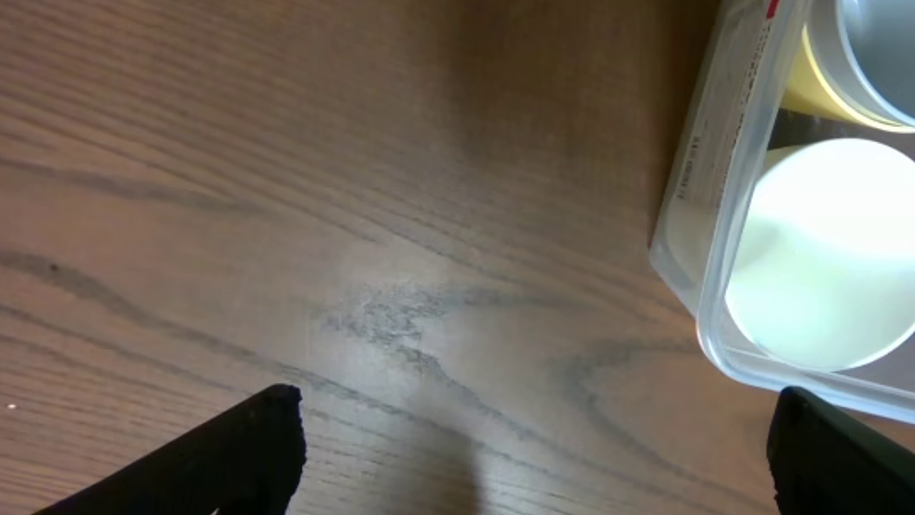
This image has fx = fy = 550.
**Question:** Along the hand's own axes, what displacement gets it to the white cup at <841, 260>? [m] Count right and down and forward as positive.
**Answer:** 0.114, 0.027, 0.101

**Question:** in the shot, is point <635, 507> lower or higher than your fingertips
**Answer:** lower

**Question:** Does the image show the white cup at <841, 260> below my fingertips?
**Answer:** no

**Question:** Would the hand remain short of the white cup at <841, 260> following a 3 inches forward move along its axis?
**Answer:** yes

